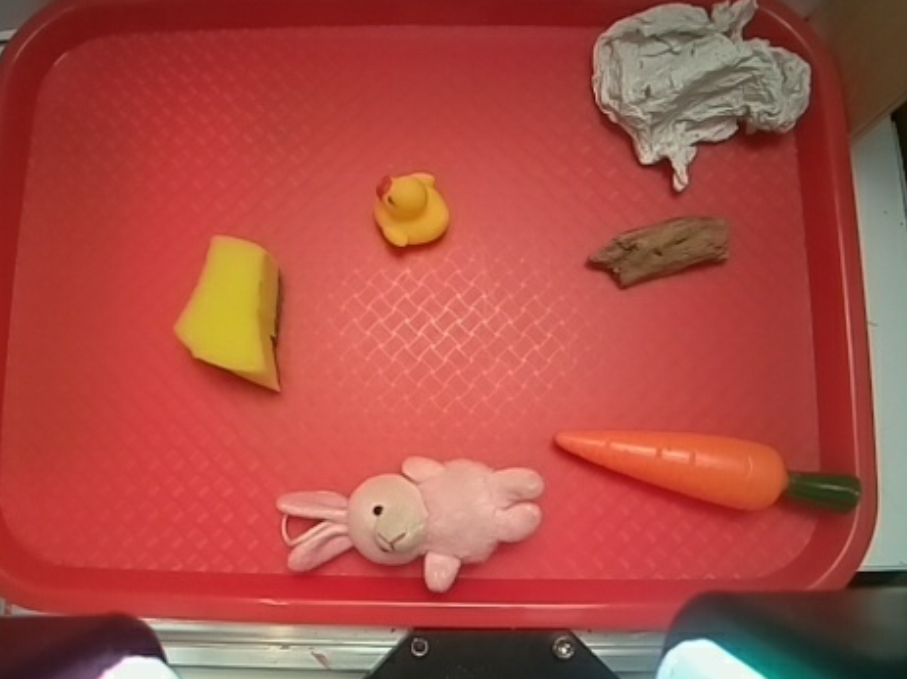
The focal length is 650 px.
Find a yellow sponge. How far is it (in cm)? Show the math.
Pixel: (234, 310)
Opposite edges: (222, 368), (270, 254)
Size in pixels = sqrt((270 - 222)**2 + (368 - 254)**2) = 124 px
Real size ~ 5.2 cm
Depth = focal length * real size / size in pixels = 650 * 5.2 / 124 = 27.3 cm
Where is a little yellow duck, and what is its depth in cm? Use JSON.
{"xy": [410, 212], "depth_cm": 28.2}
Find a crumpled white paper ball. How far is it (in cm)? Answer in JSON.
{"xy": [698, 77], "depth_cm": 28.0}
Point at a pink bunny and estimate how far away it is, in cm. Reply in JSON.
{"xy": [422, 515], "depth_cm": 25.7}
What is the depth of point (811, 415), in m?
0.287
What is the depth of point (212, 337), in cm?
26.8
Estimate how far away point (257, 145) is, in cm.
30.4
